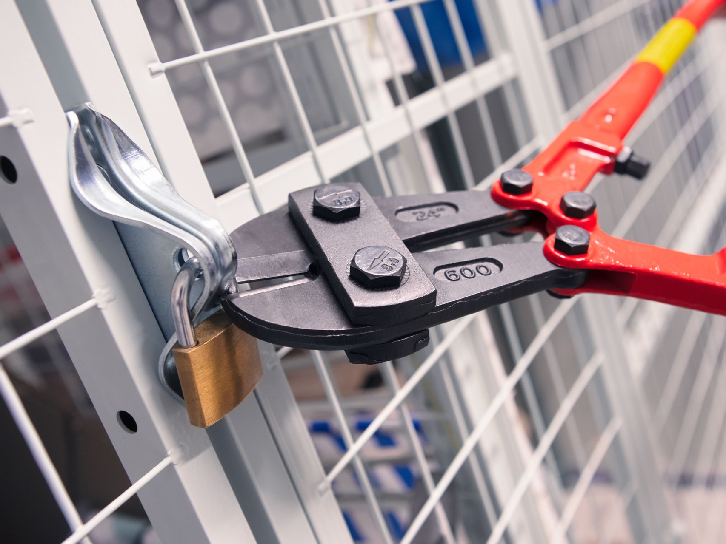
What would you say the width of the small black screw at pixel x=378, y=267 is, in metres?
About 0.022 m.
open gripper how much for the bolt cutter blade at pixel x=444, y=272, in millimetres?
That'd be about 32 mm.
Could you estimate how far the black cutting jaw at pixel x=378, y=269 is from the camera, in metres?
It's about 0.287 m away.
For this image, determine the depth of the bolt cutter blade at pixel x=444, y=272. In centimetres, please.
I'd estimate 31.6 cm.
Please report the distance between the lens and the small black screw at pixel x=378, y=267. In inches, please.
11.3 in from the camera.
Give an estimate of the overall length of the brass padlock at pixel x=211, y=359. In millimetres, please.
Roughly 59 mm at its longest.
